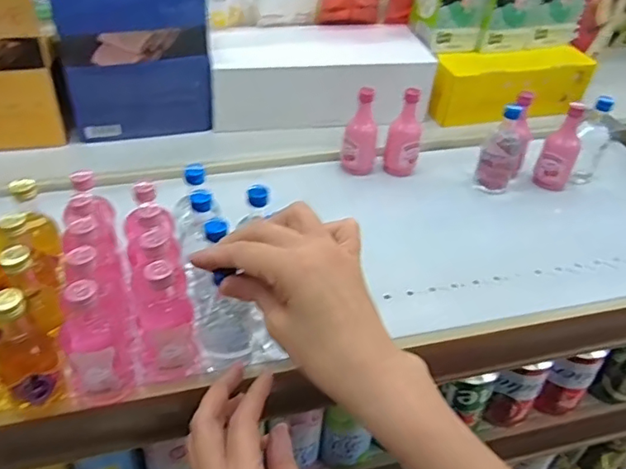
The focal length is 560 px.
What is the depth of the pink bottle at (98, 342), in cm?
38.7
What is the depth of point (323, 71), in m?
0.708
